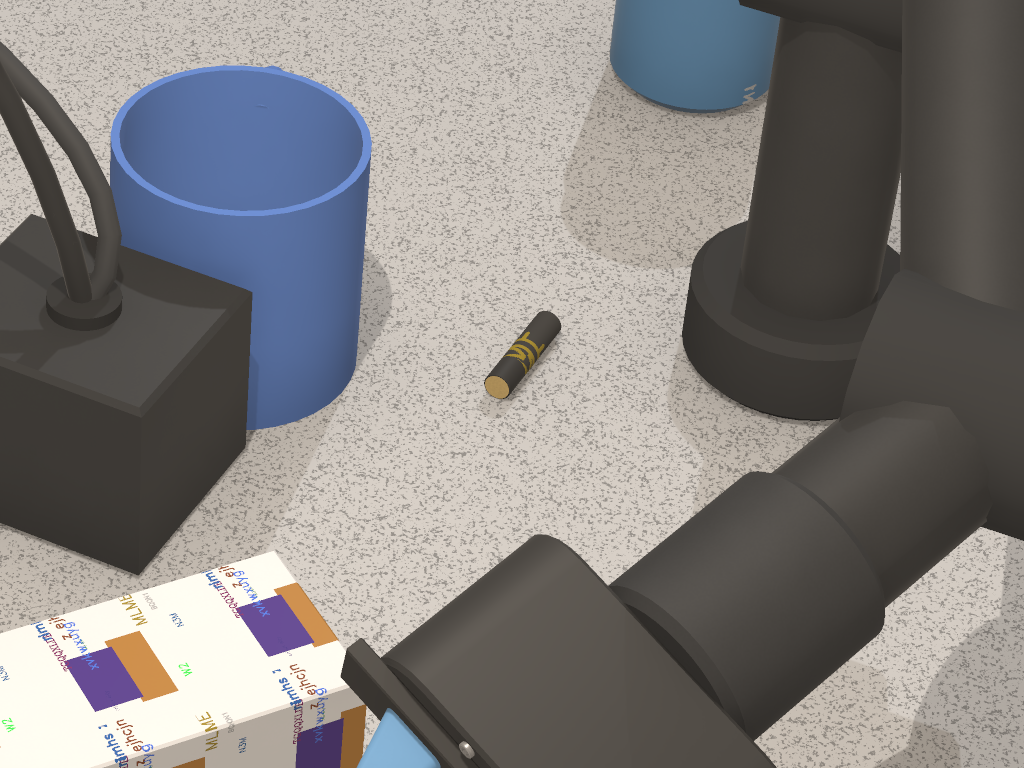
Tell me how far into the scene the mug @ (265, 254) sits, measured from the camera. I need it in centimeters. 113.6
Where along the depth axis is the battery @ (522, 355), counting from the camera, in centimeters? 121.3
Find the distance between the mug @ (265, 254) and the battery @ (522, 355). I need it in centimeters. 12.1
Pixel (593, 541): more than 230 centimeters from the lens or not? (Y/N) N
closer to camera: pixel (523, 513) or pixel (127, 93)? pixel (523, 513)
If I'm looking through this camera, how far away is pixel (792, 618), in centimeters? 92.6
